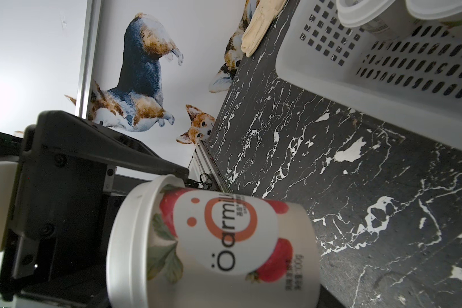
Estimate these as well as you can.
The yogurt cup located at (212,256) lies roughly 4.0 centimetres from the fingertips.
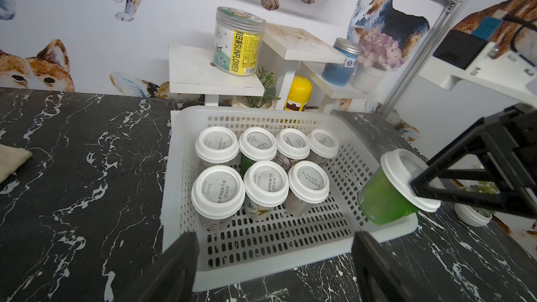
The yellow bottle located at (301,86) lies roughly 41.7 centimetres from the fingertips.
